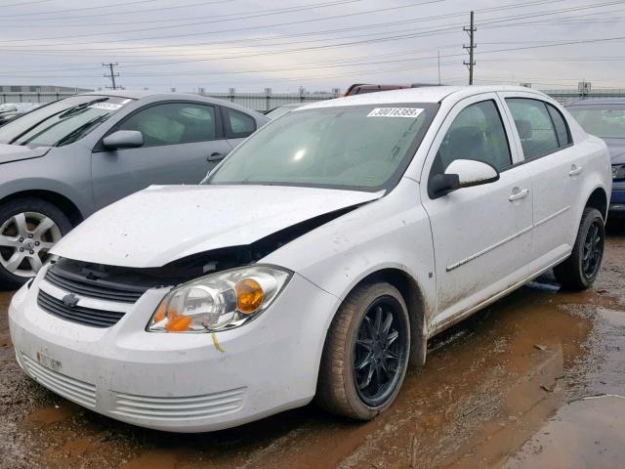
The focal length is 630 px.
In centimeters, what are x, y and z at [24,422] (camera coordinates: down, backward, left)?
(89, -300, 136)

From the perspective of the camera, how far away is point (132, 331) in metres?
2.55

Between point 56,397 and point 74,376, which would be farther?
point 56,397

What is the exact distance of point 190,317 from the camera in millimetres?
2562

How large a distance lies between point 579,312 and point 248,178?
2.74m

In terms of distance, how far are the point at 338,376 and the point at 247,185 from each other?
1.35 meters

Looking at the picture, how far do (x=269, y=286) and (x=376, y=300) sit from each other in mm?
620

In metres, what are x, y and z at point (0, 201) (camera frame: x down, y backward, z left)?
(-0.26, -4.95, 2.44)

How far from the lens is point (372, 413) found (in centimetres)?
301

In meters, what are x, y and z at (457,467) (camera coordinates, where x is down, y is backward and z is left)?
(0.98, -2.65, -0.61)

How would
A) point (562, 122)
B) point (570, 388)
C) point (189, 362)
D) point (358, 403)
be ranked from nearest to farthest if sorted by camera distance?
point (189, 362)
point (358, 403)
point (570, 388)
point (562, 122)

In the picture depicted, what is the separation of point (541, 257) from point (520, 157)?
737 millimetres

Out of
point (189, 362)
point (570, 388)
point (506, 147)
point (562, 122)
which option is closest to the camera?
point (189, 362)

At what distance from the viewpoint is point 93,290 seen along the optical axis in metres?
2.77

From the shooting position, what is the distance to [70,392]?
2721 mm

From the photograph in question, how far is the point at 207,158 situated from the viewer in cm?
607

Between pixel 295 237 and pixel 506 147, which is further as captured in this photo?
pixel 506 147

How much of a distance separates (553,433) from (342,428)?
3.21ft

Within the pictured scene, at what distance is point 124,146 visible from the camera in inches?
211

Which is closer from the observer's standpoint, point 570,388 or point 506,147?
point 570,388

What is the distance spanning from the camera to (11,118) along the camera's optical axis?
7.05 m

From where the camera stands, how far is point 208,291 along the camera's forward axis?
2.60m

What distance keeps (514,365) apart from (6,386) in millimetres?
2861
